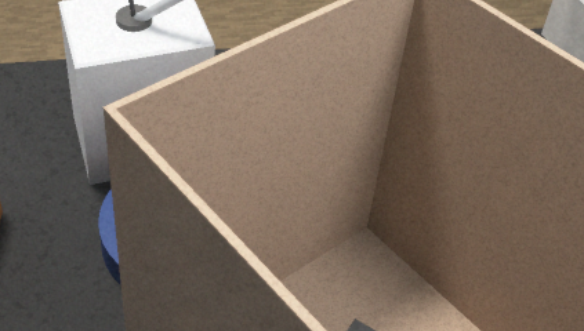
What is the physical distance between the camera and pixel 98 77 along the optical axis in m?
0.557

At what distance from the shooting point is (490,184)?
1.631 ft

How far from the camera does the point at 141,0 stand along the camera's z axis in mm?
598

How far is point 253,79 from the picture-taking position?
0.423 meters

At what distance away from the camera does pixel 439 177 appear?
530mm

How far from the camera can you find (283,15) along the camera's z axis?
2.242m

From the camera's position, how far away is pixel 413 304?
57.7 centimetres

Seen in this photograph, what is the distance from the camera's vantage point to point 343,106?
496 mm
